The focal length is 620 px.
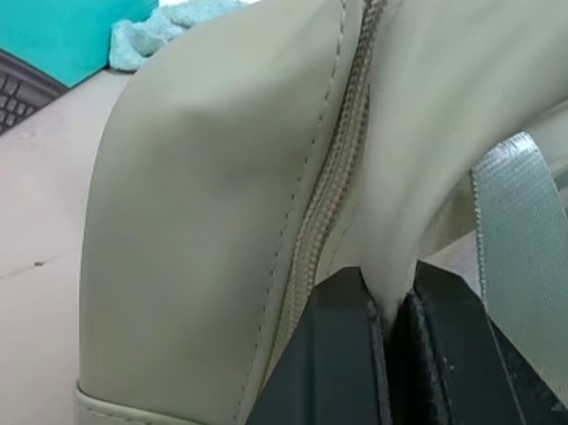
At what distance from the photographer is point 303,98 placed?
105mm

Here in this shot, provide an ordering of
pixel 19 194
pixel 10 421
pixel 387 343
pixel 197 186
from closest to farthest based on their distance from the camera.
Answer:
pixel 387 343
pixel 197 186
pixel 10 421
pixel 19 194

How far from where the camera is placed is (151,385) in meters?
0.12

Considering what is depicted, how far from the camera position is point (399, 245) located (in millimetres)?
86

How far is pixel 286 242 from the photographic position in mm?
113

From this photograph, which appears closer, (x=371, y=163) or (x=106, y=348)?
(x=371, y=163)

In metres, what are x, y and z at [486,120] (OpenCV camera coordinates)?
(0.034, -0.015, 0.100)

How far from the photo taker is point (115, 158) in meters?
0.12

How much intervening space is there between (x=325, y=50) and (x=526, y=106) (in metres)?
0.04

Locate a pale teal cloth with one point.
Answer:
(165, 27)

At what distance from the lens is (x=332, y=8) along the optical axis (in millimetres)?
108

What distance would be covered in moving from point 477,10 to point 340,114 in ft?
0.10

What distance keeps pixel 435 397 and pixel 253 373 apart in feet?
0.20

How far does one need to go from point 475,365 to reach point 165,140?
0.07 metres

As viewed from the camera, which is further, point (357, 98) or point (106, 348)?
point (106, 348)

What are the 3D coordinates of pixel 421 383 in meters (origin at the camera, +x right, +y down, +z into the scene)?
(0.016, 0.020, 0.069)

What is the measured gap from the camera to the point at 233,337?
11.9 cm

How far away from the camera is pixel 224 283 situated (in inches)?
4.57
